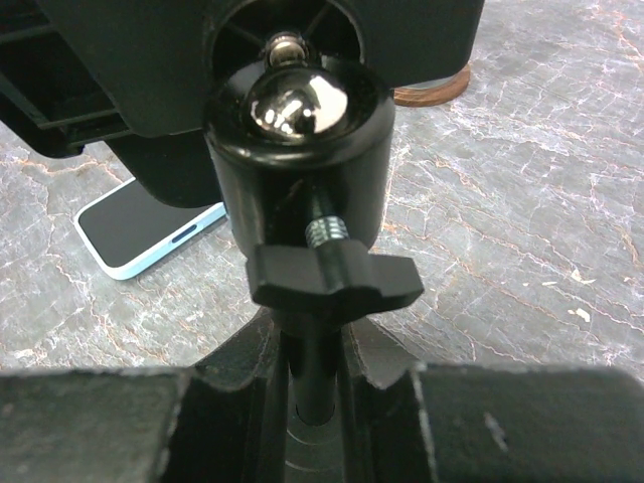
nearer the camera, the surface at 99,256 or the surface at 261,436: The surface at 261,436
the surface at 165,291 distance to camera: 0.246 m
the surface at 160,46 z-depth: 0.074 m
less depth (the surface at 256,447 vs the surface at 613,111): The surface at 256,447
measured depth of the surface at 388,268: 0.068 m
